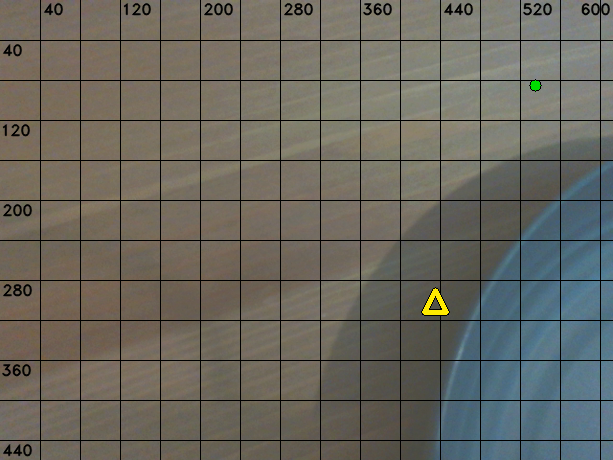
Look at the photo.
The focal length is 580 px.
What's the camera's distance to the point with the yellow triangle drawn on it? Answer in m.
0.159 meters
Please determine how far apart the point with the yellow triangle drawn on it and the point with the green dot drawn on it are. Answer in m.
0.070 meters
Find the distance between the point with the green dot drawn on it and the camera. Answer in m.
0.170 meters
